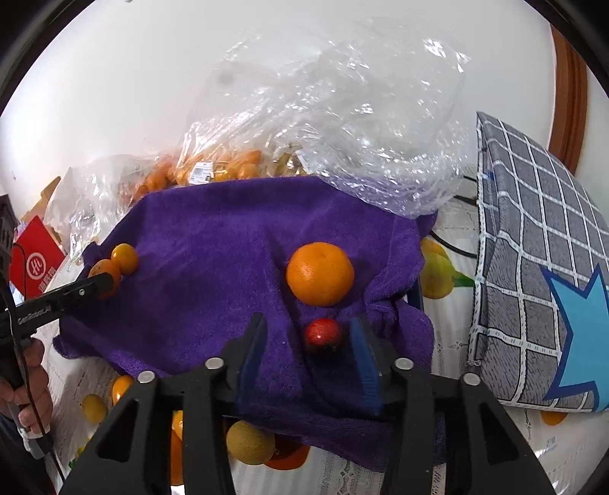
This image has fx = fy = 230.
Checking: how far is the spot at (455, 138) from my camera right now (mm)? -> Around 160 mm
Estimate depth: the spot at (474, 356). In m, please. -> Around 0.104 m
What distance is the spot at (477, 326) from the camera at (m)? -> Around 0.116 m
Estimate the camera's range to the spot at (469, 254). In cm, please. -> Around 17.7 cm
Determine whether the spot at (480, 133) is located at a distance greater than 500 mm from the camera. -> No
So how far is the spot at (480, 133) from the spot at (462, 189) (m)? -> Around 0.082 m
